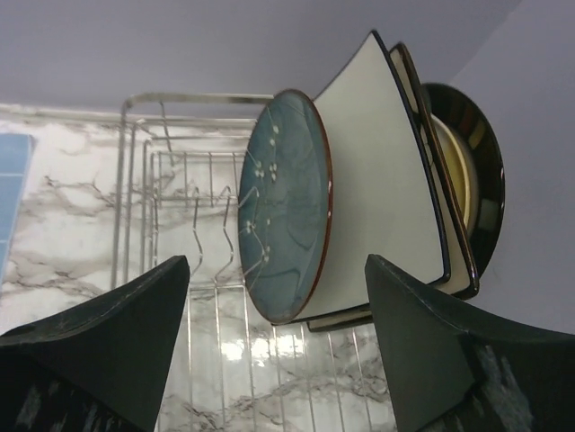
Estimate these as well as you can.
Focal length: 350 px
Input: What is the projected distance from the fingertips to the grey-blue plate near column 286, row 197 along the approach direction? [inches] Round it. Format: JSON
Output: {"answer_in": 6}
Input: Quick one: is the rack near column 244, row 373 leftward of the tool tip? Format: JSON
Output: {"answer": true}
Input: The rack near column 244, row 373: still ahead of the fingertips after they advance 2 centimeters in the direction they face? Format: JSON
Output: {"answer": true}
